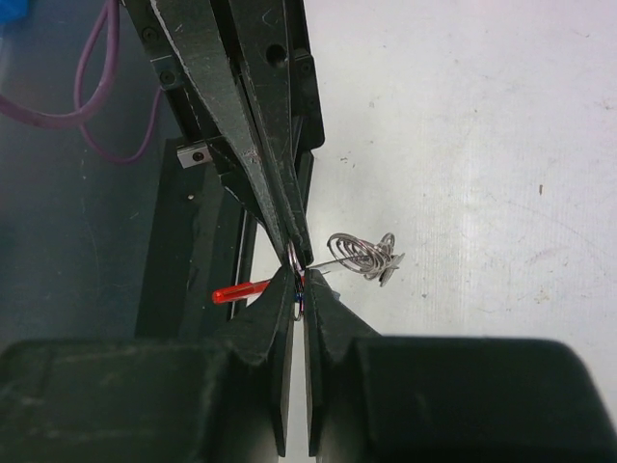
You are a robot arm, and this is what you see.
point-to-point distance the surface at (204, 298)–the surface at (372, 218) - 24.8 cm.
point-to-point distance the surface at (480, 302)–the surface at (27, 46) - 84.2 cm.
point-to-point distance the surface at (373, 21)–the surface at (218, 181) - 31.4 cm.
further back: the surface at (480, 302) or the surface at (27, 46) - The surface at (27, 46).
distance from camera to the surface at (115, 108) - 60.1 cm.
the surface at (218, 181) depth from viewpoint - 53.6 cm.
